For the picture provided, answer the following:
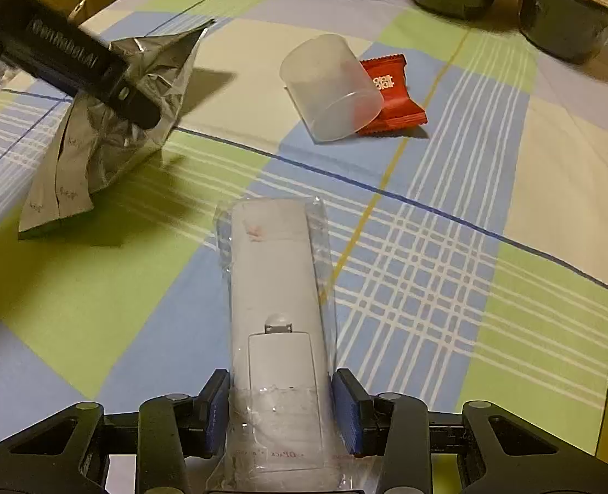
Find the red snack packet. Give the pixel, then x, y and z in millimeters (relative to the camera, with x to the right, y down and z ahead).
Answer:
[390,96], at (54, -93, 237)

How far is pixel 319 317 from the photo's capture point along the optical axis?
137 mm

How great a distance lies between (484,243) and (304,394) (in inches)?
5.10

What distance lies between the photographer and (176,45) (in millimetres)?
213

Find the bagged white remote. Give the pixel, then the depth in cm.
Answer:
(276, 307), 13.8 cm

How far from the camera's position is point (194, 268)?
0.623ft

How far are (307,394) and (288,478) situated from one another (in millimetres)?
27

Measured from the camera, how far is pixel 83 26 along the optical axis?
384 millimetres

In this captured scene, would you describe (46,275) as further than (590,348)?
Yes

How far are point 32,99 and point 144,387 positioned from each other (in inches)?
11.89

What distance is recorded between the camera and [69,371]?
0.158m

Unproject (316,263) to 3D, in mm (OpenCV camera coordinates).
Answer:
(5, 7, 167)

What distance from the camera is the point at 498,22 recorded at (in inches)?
14.23

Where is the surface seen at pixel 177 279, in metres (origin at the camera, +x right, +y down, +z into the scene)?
(-0.059, 0.015, 0.187)

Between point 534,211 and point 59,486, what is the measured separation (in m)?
0.243

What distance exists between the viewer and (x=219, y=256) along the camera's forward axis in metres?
0.193

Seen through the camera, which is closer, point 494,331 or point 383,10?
point 494,331

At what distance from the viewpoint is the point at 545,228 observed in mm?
202
